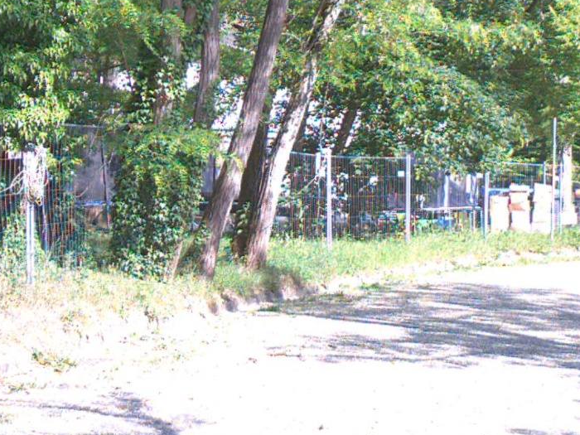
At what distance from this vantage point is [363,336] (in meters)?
13.8

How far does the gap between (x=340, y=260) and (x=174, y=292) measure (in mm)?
6673

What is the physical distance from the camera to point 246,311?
16.8m

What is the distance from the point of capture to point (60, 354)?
467 inches

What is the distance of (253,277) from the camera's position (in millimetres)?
18098

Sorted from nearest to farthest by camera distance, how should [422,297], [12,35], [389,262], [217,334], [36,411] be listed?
[36,411] < [12,35] < [217,334] < [422,297] < [389,262]

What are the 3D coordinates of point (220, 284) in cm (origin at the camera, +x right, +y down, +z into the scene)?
(-88, 81, 1701)

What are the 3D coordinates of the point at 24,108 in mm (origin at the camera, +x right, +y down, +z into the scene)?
(-2703, -1053, 13463)

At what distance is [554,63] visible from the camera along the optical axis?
4506 cm

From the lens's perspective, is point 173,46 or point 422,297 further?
point 422,297

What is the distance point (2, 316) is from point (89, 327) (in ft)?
4.46

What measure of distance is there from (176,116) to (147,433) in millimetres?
7340

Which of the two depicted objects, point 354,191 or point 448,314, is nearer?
point 448,314

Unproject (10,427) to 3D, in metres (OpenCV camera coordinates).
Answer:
(-1.82, 1.30, 8.63)

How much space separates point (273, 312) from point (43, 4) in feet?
16.4

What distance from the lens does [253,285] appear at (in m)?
18.0

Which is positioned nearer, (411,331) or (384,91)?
(411,331)

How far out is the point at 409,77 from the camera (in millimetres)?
27132

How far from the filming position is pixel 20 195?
584 inches

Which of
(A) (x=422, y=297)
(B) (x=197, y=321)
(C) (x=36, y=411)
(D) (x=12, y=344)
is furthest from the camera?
(A) (x=422, y=297)

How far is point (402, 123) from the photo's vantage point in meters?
27.6

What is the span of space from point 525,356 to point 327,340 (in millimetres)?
1987

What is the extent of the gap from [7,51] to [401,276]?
10.7 meters
